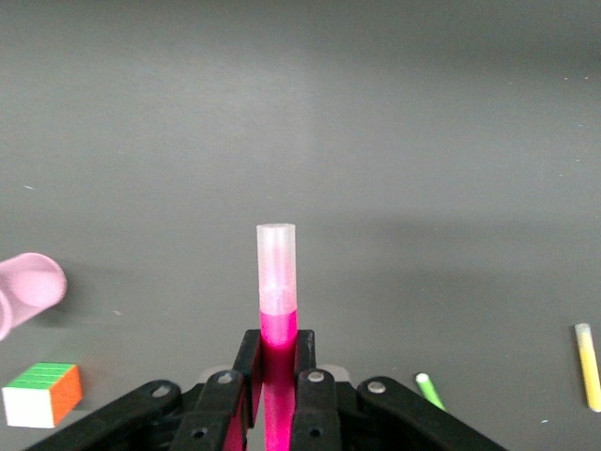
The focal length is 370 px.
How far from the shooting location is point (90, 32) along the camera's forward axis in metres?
0.434

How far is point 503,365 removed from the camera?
501 mm

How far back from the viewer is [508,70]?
0.418m

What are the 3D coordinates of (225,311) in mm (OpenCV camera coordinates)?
(-108, 114, 507)

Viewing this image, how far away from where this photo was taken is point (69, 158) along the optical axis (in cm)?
47.0

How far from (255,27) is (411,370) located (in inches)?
19.29

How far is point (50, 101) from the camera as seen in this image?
0.455 metres

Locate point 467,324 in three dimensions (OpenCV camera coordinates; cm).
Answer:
(22.2, 12.9, 49.0)

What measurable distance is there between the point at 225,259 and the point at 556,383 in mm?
489

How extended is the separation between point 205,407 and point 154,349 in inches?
18.97

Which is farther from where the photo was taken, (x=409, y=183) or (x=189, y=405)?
(x=409, y=183)

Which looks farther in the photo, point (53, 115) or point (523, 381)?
point (523, 381)

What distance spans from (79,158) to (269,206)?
0.255 meters

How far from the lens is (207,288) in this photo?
19.71 inches

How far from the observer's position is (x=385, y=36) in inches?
16.41

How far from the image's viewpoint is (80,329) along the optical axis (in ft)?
1.727

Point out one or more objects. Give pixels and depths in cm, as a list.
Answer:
- marker (277, 273): 14.3 cm
- pink cup (31, 287): 45.3 cm
- colour cube (42, 394): 48.4 cm
